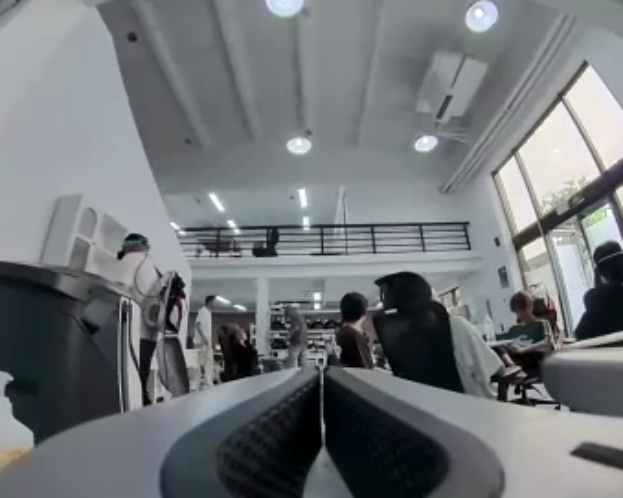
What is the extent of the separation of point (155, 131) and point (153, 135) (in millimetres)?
148

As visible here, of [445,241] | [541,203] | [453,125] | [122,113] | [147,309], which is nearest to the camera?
[147,309]

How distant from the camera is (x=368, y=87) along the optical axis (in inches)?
210.63

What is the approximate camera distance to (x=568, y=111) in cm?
345.3

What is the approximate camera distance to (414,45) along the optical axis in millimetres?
4336

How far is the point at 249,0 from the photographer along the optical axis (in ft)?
12.528

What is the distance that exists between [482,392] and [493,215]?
589.1 cm

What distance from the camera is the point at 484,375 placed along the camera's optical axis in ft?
3.281

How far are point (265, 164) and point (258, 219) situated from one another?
2.011 metres

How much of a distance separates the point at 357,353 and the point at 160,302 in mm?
1374

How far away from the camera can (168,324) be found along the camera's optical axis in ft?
5.778

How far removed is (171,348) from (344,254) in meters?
5.070

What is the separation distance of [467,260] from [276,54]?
6302 mm

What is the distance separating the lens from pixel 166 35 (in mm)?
4221

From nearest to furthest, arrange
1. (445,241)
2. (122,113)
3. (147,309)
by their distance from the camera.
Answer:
(147,309), (122,113), (445,241)

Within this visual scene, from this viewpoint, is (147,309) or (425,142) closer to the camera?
(147,309)

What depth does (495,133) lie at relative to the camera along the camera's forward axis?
486.4cm

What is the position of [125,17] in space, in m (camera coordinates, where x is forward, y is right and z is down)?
(3.568, -3.439, -4.164)

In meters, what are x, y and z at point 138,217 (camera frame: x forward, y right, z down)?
(3.004, -2.057, -0.354)

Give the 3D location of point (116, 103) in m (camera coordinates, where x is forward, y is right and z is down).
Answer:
(2.424, -2.113, -1.535)

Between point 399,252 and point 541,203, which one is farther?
point 399,252

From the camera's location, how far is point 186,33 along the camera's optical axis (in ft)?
13.973

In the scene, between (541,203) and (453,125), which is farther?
(453,125)
